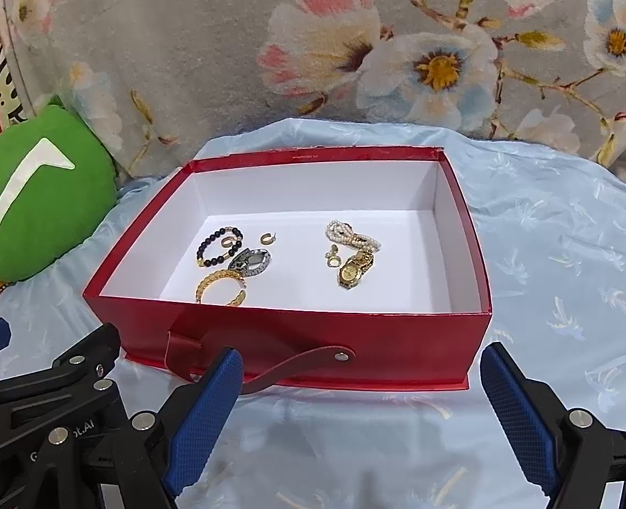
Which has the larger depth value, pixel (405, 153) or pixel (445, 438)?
Pixel (405, 153).
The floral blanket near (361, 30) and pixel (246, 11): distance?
16.1cm.
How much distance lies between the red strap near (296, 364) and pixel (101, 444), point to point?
16.4cm.
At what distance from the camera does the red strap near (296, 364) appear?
22.2cm.
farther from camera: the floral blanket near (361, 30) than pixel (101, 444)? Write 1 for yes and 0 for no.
1
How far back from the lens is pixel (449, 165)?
32.4cm.
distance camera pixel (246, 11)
37.0cm.
